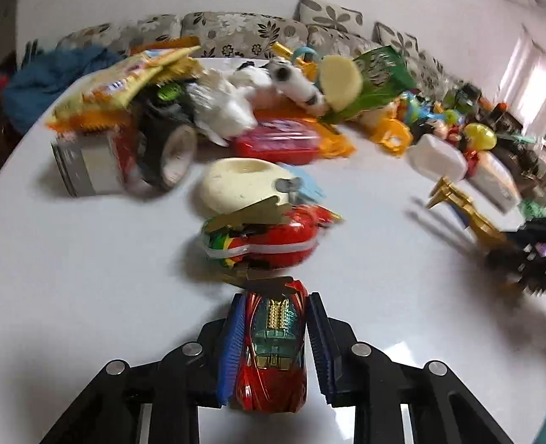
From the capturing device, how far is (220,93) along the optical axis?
17.6 cm

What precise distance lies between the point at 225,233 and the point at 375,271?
4.17 inches

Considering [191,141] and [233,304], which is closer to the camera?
[233,304]

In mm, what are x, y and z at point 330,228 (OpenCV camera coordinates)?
(42, 4, 184)

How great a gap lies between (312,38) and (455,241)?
168.6 cm

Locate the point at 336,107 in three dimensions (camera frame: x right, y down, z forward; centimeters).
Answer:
(6.7, -12.4, 25.3)

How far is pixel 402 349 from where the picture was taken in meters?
0.128

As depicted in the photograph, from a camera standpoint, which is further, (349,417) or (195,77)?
(195,77)

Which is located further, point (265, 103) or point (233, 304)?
point (265, 103)

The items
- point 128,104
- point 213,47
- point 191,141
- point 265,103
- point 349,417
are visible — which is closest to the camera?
point 349,417

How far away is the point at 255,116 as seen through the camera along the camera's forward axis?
21.9 centimetres

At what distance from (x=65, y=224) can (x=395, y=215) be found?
266mm

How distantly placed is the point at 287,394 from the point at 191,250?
9.6cm

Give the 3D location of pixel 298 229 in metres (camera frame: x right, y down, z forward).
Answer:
(0.012, 0.004, 0.122)

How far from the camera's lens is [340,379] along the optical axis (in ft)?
0.208

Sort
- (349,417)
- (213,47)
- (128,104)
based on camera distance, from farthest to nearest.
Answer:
(213,47), (128,104), (349,417)

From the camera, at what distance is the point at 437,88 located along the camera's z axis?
1.903m

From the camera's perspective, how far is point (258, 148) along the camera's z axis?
20.4 centimetres

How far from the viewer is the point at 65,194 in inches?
6.24

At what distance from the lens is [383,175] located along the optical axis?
251 millimetres

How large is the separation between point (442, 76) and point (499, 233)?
2708 mm

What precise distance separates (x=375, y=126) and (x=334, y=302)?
9.75 inches

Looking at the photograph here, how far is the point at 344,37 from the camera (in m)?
1.411
